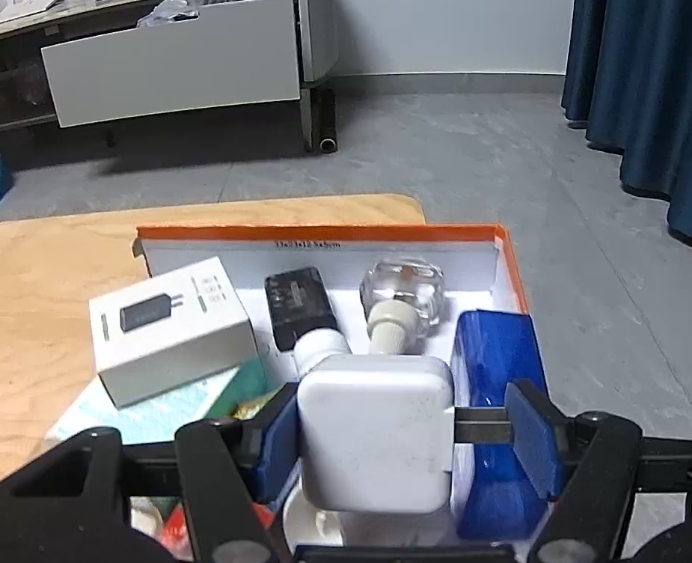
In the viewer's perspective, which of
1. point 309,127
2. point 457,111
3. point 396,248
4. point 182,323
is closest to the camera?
point 182,323

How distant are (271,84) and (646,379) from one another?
925 millimetres

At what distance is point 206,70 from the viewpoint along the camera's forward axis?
1113mm

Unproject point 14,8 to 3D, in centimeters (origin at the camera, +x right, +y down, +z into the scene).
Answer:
(-101.6, -79.2, 130.5)

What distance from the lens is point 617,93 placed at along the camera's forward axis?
118.7cm

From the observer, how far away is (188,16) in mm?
1049

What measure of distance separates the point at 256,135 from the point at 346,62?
0.377 metres

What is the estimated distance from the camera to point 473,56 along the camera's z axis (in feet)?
5.090

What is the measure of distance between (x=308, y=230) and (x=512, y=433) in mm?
221

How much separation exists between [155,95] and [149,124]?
478 mm

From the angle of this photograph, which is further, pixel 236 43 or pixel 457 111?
pixel 457 111

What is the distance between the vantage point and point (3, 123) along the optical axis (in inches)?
50.68

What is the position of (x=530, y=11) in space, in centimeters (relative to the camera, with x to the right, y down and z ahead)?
(52.7, -79.4, 143.5)

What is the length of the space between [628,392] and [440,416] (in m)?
0.722

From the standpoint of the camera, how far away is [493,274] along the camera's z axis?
0.319 metres

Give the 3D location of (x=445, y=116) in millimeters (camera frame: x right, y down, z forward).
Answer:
(273, -461, 1496)

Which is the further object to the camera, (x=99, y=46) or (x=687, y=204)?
(x=99, y=46)

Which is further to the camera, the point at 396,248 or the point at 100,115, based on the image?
the point at 100,115

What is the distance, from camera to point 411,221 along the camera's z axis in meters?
0.402

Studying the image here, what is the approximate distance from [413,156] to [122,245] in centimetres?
101.8

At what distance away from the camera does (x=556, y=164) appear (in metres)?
1.258

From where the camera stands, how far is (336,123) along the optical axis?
58.52 inches

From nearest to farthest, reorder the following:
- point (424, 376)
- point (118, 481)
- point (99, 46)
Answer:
1. point (118, 481)
2. point (424, 376)
3. point (99, 46)
